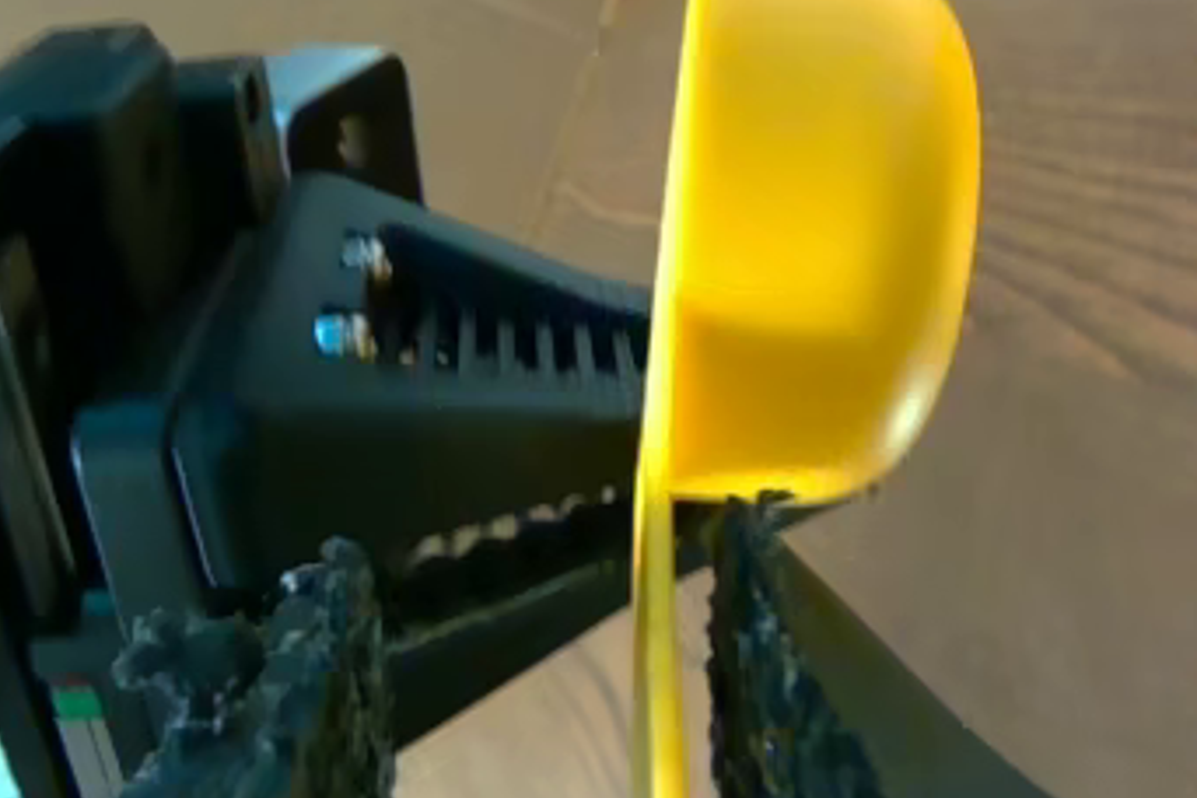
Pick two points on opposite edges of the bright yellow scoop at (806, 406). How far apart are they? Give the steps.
Real size ≈ 2.6 cm
Endpoints: (648, 389), (922, 419)
Size in the image = √((922 − 648)² + (419 − 389)²) = 276 px
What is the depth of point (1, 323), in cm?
10.6
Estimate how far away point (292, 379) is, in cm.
11.3
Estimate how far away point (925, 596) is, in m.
0.402
